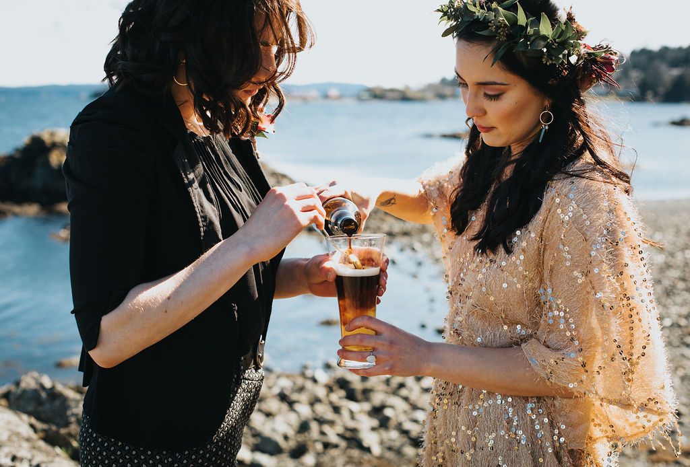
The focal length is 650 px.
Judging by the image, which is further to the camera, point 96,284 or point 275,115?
point 275,115

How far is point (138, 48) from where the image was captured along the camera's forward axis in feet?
7.80

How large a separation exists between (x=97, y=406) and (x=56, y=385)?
416 cm

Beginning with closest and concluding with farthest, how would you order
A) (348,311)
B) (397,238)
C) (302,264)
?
(348,311) < (302,264) < (397,238)

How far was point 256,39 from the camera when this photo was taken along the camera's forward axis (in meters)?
2.36

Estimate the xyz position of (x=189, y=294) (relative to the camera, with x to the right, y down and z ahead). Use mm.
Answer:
(-502, 197, 2092)

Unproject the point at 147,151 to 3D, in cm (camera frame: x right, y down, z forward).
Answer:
(-68, -28, 222)

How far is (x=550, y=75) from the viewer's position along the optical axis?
262 centimetres

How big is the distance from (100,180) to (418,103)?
228ft

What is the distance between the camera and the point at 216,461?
2.50 meters

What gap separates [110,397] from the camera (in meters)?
2.33

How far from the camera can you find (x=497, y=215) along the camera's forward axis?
2617 millimetres

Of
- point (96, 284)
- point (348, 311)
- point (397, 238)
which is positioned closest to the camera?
point (96, 284)

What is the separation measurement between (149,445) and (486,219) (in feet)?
5.22

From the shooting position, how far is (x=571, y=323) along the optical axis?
2.39 m

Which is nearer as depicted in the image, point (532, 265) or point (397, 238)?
point (532, 265)

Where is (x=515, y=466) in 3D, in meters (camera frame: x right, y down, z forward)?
(0.67, 0.92, 2.55)

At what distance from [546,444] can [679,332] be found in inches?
276

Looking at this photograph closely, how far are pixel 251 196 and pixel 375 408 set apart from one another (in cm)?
439

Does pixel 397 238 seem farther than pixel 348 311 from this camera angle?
Yes

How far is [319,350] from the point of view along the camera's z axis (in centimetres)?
812

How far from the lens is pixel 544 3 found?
265 centimetres

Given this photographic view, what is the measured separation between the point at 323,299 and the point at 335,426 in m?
3.99
